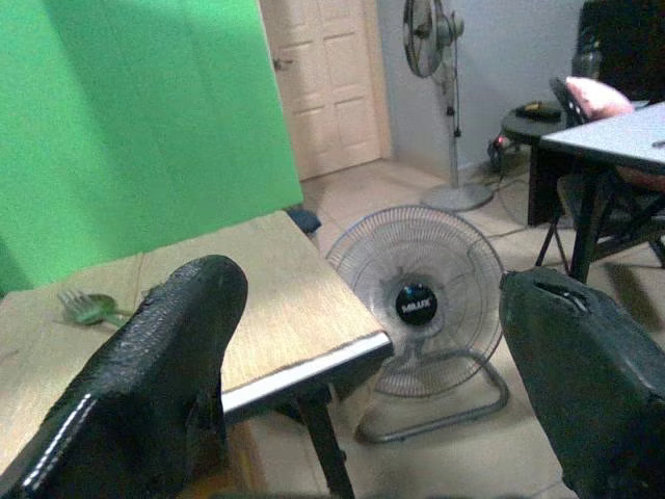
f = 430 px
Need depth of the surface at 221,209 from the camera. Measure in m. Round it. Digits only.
0.60

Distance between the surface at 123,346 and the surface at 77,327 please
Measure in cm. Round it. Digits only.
47

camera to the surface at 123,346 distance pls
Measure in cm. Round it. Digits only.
6

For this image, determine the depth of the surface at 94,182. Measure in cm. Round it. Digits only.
53

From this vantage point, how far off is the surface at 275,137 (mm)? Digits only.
586

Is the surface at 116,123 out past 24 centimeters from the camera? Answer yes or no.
yes

